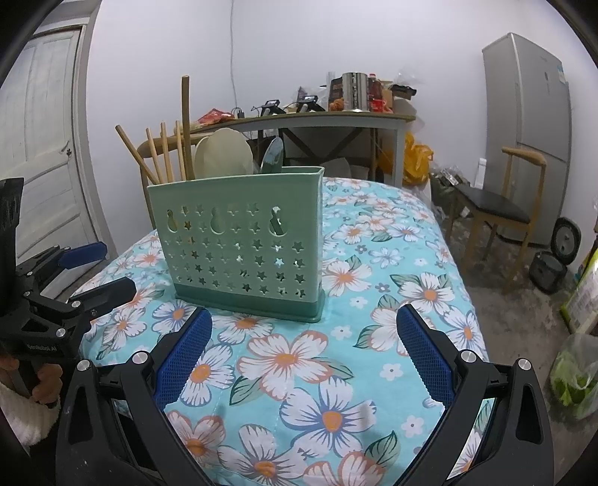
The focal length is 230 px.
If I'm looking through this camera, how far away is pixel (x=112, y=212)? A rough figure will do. Estimated at 111 cm.
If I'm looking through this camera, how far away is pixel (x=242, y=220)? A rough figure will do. Estimated at 19 cm.
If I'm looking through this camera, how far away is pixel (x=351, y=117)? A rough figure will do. Estimated at 71 cm.
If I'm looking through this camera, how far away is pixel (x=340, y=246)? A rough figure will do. Estimated at 33 cm.
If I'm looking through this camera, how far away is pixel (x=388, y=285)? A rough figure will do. Estimated at 25 cm.
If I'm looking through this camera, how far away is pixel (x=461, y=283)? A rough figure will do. Estimated at 25 cm.
